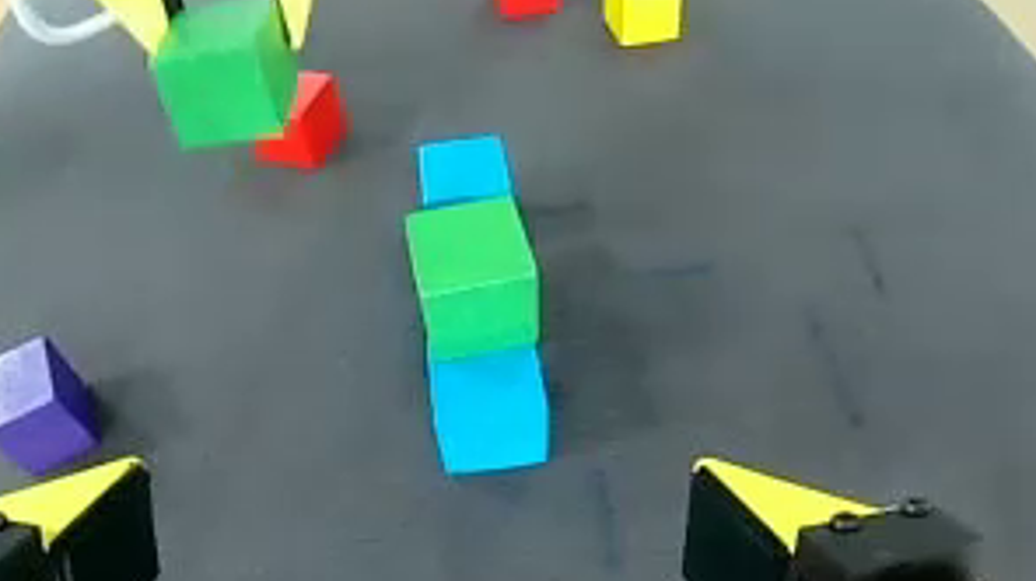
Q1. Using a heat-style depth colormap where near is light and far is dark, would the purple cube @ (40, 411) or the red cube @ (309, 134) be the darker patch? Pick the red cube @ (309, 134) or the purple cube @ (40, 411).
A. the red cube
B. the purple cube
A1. A.

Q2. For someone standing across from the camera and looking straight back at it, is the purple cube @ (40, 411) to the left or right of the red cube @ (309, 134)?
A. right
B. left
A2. A.

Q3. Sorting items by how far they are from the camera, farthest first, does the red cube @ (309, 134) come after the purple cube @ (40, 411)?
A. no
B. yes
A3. A.

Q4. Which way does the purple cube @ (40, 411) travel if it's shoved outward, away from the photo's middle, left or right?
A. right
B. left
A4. B.

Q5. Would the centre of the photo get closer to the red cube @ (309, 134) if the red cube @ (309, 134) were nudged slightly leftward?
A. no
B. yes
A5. A.

